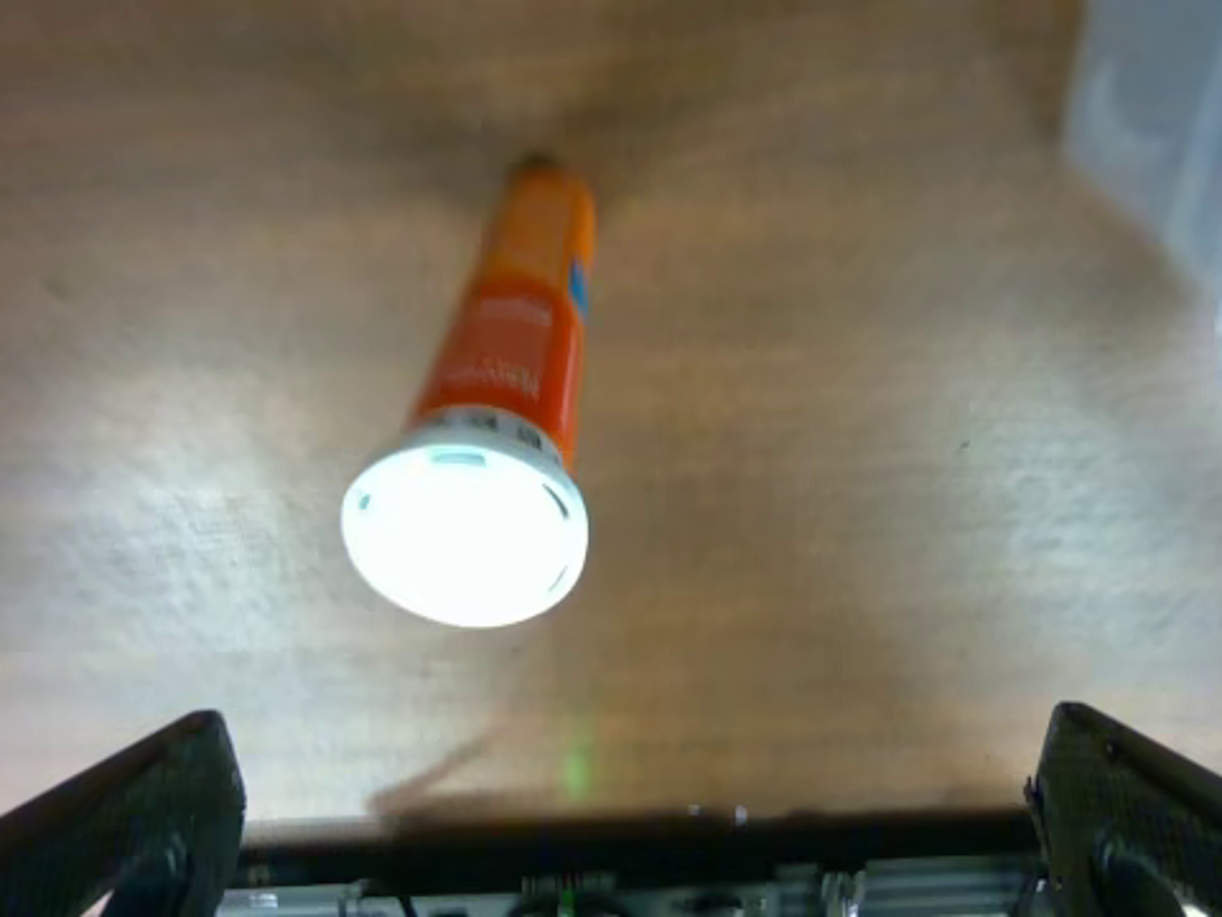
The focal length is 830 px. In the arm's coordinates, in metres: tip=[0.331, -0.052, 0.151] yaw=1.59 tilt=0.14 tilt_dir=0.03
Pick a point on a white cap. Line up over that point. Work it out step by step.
White cap: at (467, 513)
Where the gripper would land: (644, 248)
Offset right in the image ≈ -0.026 m
Offset up in the image ≈ 0.005 m (measured in the arm's xy plane; from this camera angle, the point appears below the landing spot)
Image right, in the arm's axes = (cos(yaw), sin(yaw)) = (cos(1.59), sin(1.59)) = (-0.019, 1.000)
Image up, in the arm's axes = (-sin(yaw), cos(yaw)) = (-1.000, -0.019)
Move = offset right × image right + offset up × image up = -0.026 × (-0.019, 1.000) + 0.005 × (-1.000, -0.019) = (-0.005, -0.026) m
New position = tip + move = (0.331, -0.052) + (-0.005, -0.026) = (0.326, -0.078) m
Distance to move = √((-0.005)² + (-0.026)²) = 0.026 m
Lined up to begin with (within 0.02 m)? 0.026 ≥ 0.02, so no
